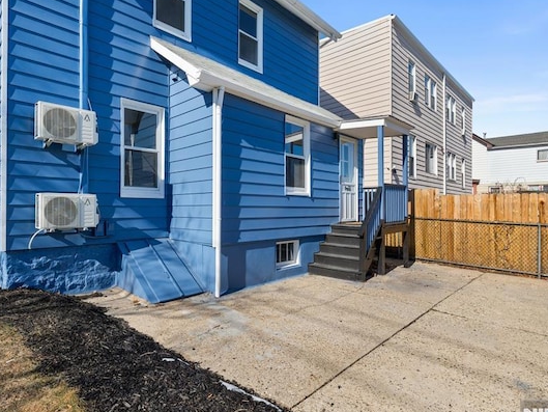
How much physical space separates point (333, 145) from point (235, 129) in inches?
123

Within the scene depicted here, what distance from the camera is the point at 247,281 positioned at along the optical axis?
588 centimetres

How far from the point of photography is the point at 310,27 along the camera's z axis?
9117 mm

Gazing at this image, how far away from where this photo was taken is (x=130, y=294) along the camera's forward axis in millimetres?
5140

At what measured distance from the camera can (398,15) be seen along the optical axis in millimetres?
11260

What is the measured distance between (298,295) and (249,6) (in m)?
6.59

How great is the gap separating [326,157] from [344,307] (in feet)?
12.8

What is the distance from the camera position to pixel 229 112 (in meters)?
5.53

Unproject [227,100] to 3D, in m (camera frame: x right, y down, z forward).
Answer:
(-0.81, -1.80, 5.51)

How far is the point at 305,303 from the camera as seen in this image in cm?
504

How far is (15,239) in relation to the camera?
4398 mm

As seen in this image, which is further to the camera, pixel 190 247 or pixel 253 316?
pixel 190 247

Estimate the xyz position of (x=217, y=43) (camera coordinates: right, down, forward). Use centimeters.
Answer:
(-124, -351, 695)

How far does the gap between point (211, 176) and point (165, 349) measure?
9.26 ft

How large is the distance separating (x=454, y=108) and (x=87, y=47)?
55.5 feet

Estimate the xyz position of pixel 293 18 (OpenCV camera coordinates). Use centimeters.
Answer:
(50, -493, 860)

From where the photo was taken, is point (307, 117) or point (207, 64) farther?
point (307, 117)

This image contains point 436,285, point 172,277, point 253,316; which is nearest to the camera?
point 253,316

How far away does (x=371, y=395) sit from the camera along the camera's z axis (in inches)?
103

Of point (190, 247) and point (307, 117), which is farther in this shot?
point (307, 117)

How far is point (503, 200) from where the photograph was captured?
25.4 ft

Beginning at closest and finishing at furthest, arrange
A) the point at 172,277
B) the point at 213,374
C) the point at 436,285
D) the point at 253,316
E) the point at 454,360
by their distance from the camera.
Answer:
the point at 213,374 → the point at 454,360 → the point at 253,316 → the point at 172,277 → the point at 436,285

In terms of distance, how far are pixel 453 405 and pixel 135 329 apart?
322 centimetres
